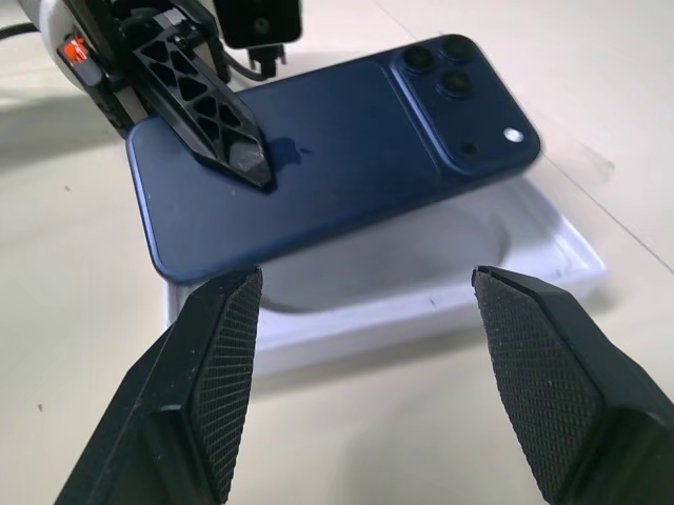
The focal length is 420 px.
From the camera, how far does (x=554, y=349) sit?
0.07m

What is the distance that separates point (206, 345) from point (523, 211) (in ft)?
0.69

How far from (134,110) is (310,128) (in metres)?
0.08

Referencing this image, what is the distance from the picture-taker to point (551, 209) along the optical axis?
22.7 cm

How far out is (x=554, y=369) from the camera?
0.07m

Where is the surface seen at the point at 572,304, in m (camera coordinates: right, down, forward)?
(0.042, 0.009, 0.073)

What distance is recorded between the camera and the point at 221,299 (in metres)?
0.08

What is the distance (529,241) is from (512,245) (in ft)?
0.04

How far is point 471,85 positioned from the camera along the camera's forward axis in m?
0.18

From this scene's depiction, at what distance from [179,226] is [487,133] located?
12.6 centimetres

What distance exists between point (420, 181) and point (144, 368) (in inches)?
4.76

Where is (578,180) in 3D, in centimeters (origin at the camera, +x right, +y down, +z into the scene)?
(15.8, -4.6, 26.4)

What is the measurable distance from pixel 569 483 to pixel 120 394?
0.07 m

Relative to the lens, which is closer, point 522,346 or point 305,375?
point 522,346

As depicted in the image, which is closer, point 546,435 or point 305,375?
point 546,435

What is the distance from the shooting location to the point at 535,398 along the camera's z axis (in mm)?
72

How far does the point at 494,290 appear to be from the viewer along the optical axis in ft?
0.30

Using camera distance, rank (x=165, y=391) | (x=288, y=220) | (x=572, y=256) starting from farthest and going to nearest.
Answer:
1. (x=572, y=256)
2. (x=288, y=220)
3. (x=165, y=391)

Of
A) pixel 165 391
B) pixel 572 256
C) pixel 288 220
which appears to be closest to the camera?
pixel 165 391

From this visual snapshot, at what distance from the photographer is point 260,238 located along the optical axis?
5.60 inches

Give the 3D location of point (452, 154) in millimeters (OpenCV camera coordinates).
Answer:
(48, -39, 164)

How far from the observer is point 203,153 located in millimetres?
152

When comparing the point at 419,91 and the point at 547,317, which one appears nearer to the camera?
the point at 547,317
